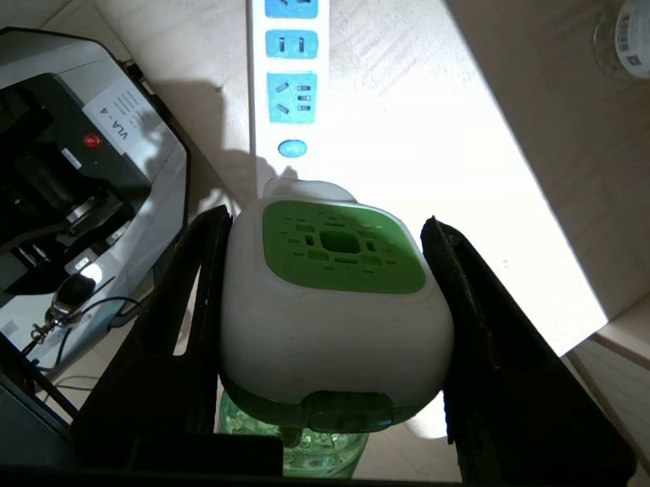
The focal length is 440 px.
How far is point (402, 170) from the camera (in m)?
0.349
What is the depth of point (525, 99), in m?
0.352
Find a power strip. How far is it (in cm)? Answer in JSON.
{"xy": [285, 74], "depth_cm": 29.4}
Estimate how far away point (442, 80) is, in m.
0.339
